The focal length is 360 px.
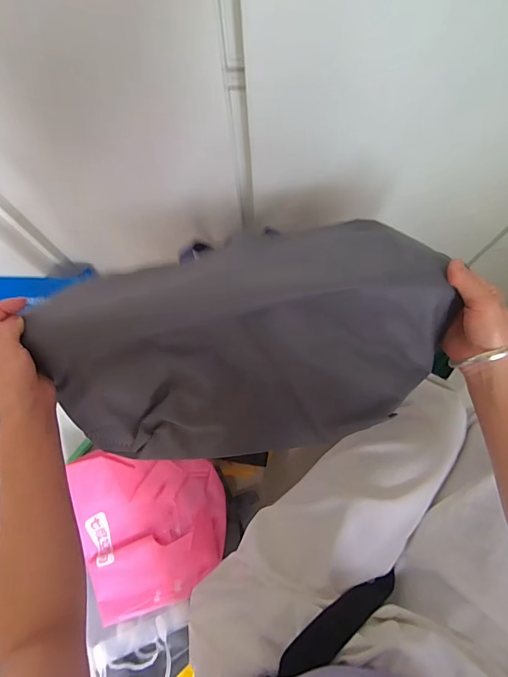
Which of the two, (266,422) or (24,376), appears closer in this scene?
(24,376)

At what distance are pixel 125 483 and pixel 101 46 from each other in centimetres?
66.6

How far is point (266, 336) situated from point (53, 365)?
21.4 centimetres

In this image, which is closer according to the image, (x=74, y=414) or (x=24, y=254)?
(x=74, y=414)

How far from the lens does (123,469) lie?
67.6cm

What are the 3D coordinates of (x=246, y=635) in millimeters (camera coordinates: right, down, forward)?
(-8, 302, 369)

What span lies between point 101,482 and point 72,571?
37.7 cm

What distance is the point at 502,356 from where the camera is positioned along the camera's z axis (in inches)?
12.66

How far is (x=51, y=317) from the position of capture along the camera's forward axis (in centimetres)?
35.4

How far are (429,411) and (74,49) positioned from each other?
0.607m

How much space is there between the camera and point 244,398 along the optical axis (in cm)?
39.8

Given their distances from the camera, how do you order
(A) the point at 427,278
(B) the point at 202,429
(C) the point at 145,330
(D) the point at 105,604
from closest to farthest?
(A) the point at 427,278, (C) the point at 145,330, (B) the point at 202,429, (D) the point at 105,604

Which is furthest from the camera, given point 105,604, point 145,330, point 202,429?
point 105,604

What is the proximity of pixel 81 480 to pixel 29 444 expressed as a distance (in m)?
0.403

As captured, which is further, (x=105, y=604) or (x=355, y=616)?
(x=105, y=604)

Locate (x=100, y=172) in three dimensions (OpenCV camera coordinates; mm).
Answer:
(-232, -250, 546)

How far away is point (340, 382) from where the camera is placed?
1.218 feet

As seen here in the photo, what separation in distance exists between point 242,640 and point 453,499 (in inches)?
10.81

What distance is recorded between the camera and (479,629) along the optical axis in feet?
1.225

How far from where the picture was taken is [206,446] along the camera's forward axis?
1.376 feet

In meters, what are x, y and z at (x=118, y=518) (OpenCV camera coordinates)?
(-0.251, 0.334, 0.671)

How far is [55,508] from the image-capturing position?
32.8 centimetres

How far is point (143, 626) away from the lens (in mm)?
654
